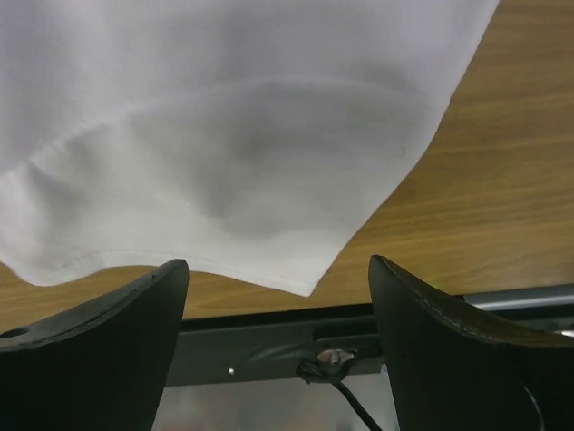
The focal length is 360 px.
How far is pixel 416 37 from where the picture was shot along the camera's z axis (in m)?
0.11

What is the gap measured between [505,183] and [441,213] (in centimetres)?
3.0

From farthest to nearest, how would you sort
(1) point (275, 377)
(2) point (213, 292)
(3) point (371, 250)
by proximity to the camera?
(1) point (275, 377), (2) point (213, 292), (3) point (371, 250)

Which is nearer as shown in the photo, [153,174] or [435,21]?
[435,21]

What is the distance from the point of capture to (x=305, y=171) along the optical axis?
0.483 ft

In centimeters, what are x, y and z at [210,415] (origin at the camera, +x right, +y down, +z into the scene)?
(-8.8, 22.9, 40.8)

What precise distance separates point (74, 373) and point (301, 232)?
0.391 ft

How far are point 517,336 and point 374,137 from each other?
8.8 cm

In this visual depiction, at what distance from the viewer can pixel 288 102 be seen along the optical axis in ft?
0.41

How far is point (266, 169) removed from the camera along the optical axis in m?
0.15

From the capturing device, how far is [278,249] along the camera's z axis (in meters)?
0.19

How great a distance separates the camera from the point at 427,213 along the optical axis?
0.17m

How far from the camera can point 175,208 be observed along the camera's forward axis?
162 millimetres

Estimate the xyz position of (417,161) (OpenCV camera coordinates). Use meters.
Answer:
(0.054, -0.022, 0.146)

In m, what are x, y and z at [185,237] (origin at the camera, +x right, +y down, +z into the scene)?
(-0.050, 0.011, 0.177)

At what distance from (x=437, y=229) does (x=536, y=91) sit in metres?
0.08

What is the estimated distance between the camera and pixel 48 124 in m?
0.13

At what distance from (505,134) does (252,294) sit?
0.531 feet

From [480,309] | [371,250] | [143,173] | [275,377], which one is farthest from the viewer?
[275,377]

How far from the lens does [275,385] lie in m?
0.37

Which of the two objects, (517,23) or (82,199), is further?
(82,199)

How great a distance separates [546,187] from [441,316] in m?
0.12

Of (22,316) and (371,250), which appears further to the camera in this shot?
(22,316)
